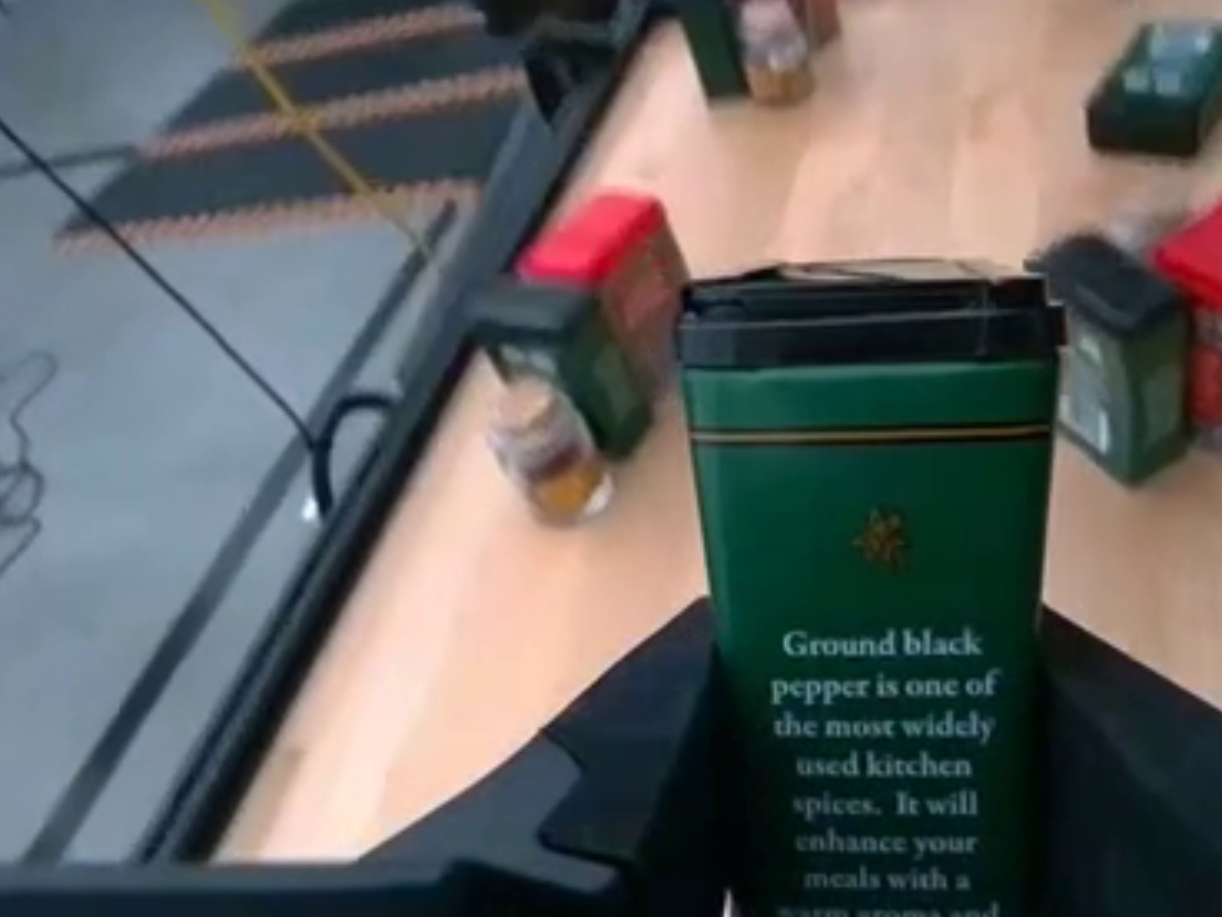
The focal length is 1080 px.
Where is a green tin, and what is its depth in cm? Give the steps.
Pixel: (871, 383)
Edge pixels: (722, 664), (1037, 664)
Size in pixels = 1037 − 722 = 315 px
Actual size ≈ 2.5 cm
Distance = focal length × actual size / size in pixels = 1080 × 2.5 / 315 = 8.6 cm
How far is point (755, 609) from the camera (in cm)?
8.5
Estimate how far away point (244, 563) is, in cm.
186.6
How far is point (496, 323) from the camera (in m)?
0.47
